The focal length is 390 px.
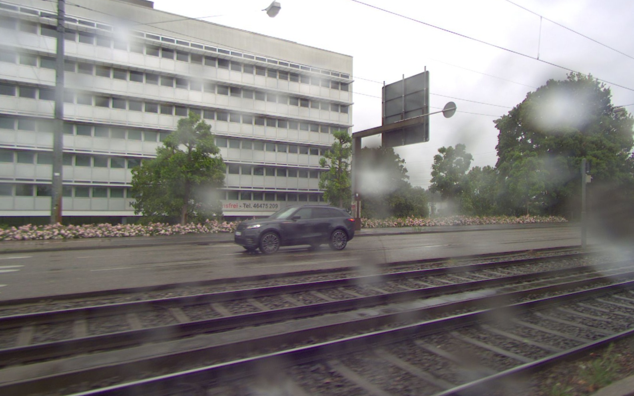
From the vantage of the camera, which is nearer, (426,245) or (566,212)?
(426,245)

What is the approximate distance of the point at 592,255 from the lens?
13339 millimetres

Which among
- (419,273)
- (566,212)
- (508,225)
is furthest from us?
(566,212)

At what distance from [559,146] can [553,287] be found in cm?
4201

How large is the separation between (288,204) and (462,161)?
98.5ft

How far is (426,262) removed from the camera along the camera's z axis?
11.2 metres

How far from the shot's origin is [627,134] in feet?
152

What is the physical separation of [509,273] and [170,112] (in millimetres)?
47565

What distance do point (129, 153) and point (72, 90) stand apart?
29.0ft

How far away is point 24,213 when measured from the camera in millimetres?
47313

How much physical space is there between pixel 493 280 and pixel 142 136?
154 ft

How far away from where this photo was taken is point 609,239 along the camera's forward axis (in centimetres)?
1746

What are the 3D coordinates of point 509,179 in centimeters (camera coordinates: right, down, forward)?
(1959, -185, 4073)

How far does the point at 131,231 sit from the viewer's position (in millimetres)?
19446

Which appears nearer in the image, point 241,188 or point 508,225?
point 508,225

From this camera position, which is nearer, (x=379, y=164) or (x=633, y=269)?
(x=633, y=269)

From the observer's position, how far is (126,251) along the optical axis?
13.0 m

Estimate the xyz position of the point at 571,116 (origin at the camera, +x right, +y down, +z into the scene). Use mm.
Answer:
(29162, -8988, 46152)

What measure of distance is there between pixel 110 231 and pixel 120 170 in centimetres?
3060

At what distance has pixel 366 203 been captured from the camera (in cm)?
4406

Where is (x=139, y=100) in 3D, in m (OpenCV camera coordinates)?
(-21.65, -11.40, 47.18)

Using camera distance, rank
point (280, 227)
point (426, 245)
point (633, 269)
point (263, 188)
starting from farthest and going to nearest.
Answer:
point (263, 188), point (426, 245), point (280, 227), point (633, 269)

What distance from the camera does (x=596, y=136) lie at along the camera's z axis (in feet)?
138
